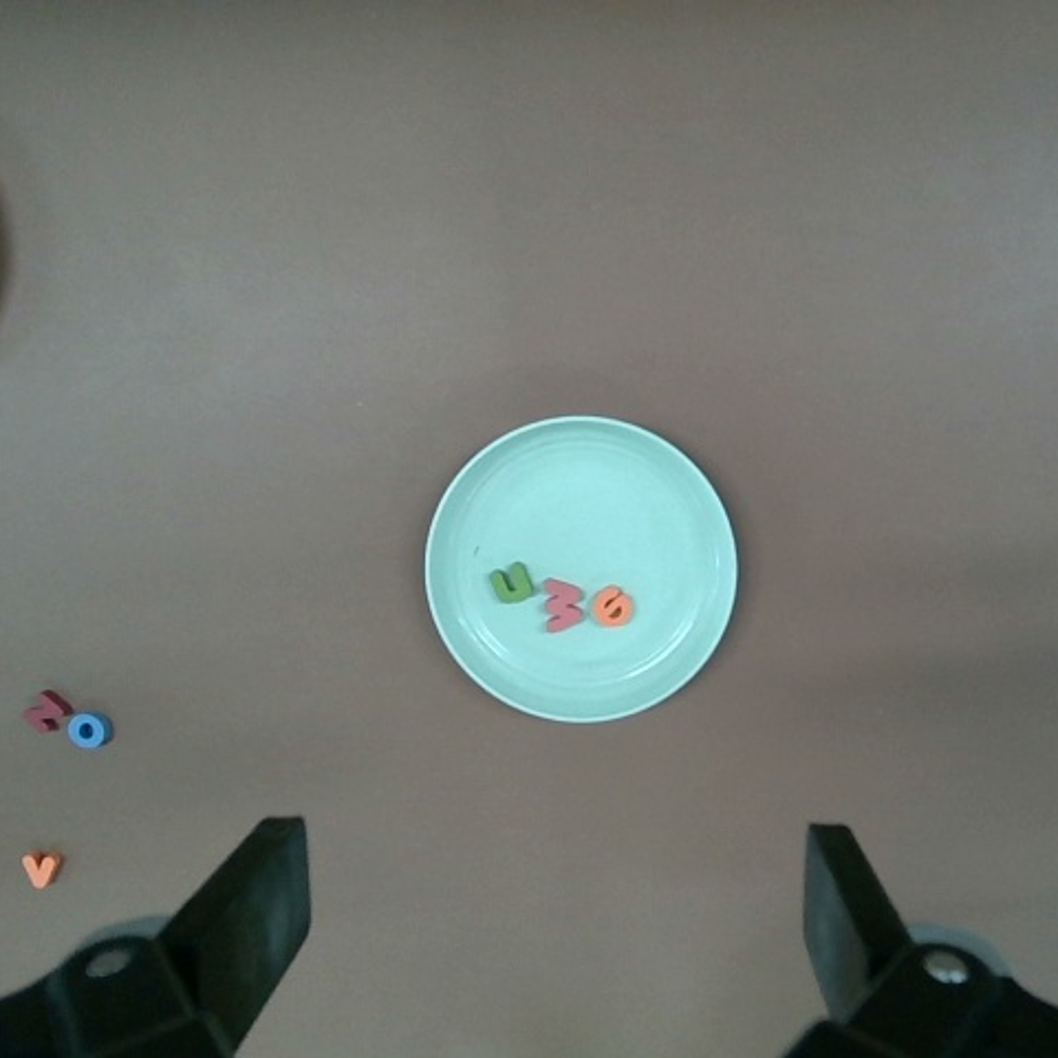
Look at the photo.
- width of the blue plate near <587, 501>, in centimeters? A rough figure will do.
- 20 centimeters.
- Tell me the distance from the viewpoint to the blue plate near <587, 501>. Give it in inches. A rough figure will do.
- 22 inches.
